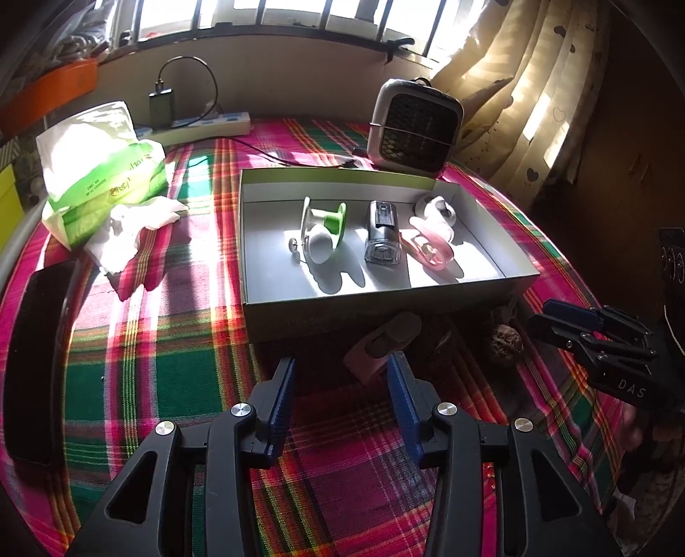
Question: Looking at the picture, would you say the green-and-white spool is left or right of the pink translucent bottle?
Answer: left

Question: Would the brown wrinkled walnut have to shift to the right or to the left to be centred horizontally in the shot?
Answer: left

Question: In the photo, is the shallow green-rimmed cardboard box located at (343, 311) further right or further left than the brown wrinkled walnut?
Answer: left

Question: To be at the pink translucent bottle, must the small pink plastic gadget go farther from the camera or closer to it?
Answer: farther

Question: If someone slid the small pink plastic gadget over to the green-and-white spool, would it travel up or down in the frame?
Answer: up

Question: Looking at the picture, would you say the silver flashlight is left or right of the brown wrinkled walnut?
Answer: left

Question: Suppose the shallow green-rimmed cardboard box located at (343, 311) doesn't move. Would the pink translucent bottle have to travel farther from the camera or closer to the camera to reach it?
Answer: closer

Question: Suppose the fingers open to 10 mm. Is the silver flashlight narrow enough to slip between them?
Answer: no

